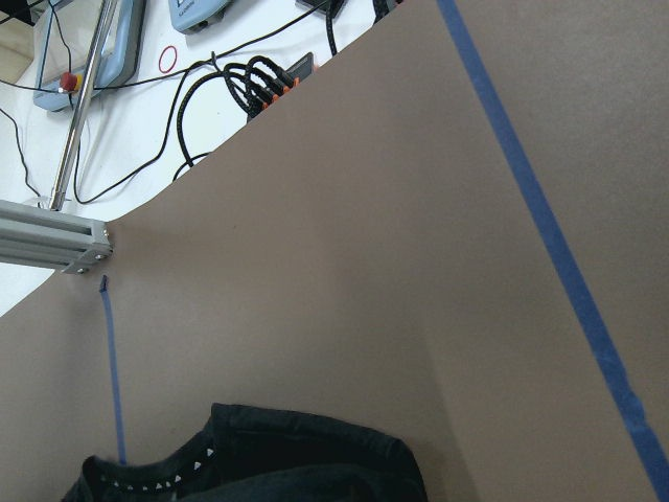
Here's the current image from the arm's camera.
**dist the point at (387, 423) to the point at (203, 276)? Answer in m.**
approx 0.201 metres

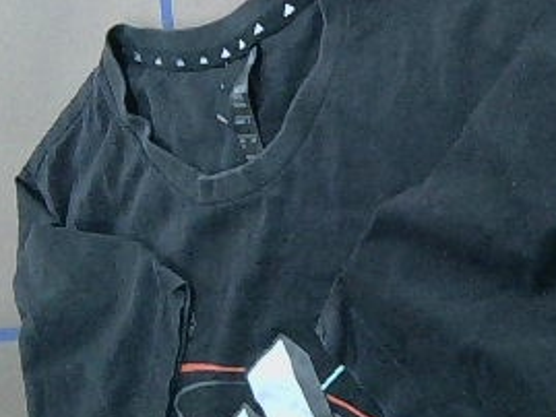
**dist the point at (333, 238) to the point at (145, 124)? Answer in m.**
approx 0.162 metres

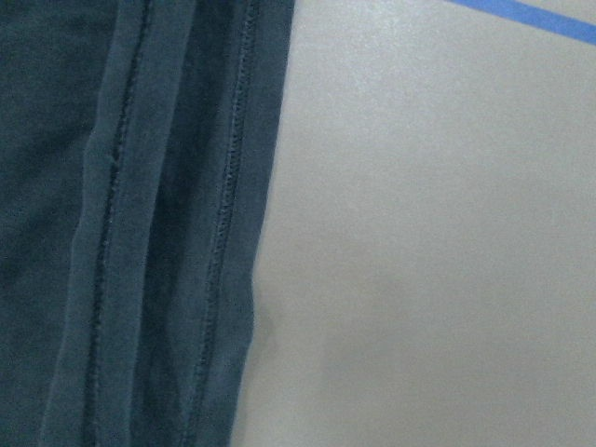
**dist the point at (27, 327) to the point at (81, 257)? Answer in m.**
approx 0.034 metres

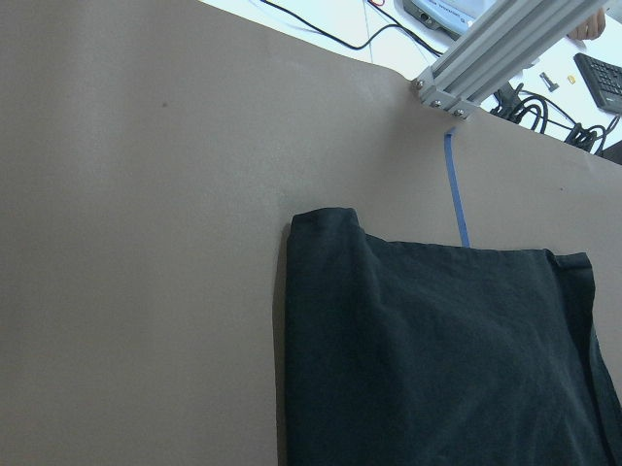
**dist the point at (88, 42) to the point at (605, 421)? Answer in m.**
approx 0.524 metres

